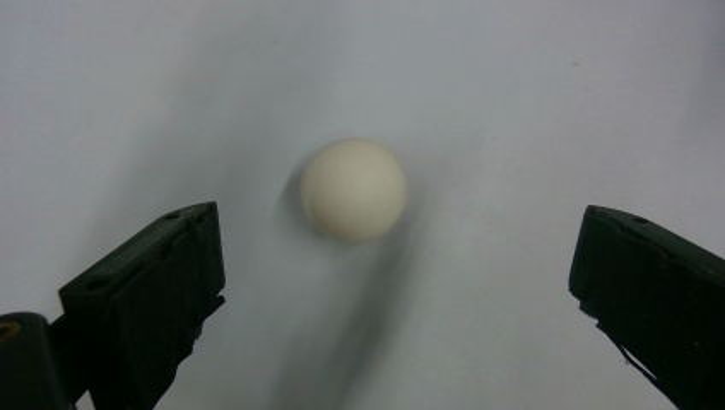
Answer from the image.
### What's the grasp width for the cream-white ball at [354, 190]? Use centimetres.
3.9cm

